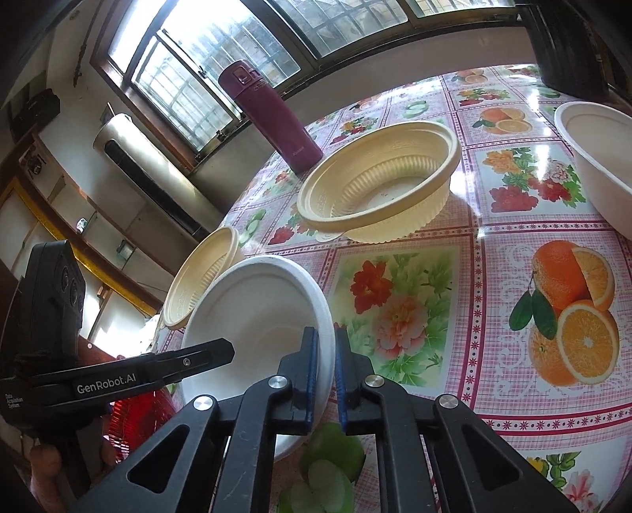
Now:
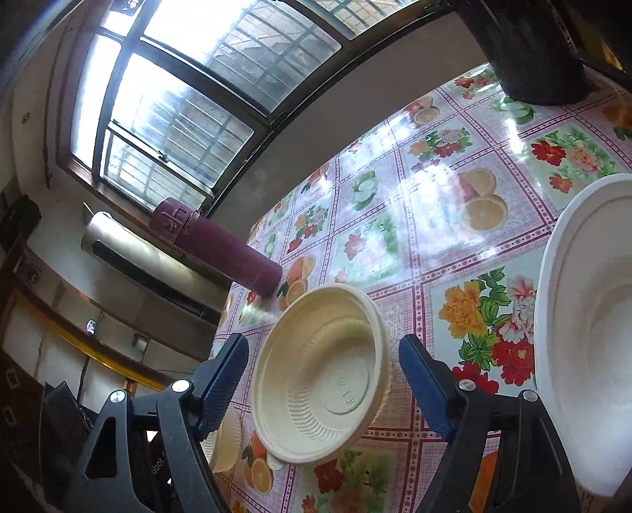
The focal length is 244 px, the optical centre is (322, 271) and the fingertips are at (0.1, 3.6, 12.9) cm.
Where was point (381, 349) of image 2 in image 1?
[453, 153]
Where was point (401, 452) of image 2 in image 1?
[463, 245]
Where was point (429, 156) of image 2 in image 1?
[474, 98]
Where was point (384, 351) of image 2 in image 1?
[454, 154]
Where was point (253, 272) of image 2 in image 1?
[298, 142]
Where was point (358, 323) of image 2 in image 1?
[417, 163]
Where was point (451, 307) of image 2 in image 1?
[492, 159]
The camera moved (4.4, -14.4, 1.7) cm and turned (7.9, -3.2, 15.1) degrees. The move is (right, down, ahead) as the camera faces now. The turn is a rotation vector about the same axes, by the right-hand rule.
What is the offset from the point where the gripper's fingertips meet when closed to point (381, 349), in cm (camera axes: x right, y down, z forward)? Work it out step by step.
Same point in image 1: (453, 153)
Lens distortion: too large to triangulate
Depth ≈ 12.7 cm
Right of the camera ≈ 3.3 cm
Down from the camera ≈ 4.3 cm
From the fingertips = (right, down, depth) - fingertips = (3.3, 4.3, 12.7) - (0.1, 3.6, 12.9) = (3.2, 0.7, -0.2) cm
Is that point where the fingertips would close? maybe
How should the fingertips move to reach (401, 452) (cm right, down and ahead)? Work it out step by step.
Same point in image 1: (463, 245)
Lens distortion: too large to triangulate
Depth ≈ 12.3 cm
Right of the camera ≈ 5.2 cm
Down from the camera ≈ 12.1 cm
From the fingertips = (right, down, depth) - fingertips = (5.2, 12.1, 12.3) - (0.1, 3.6, 12.9) = (5.1, 8.5, -0.6) cm
Is that point where the fingertips would close? no
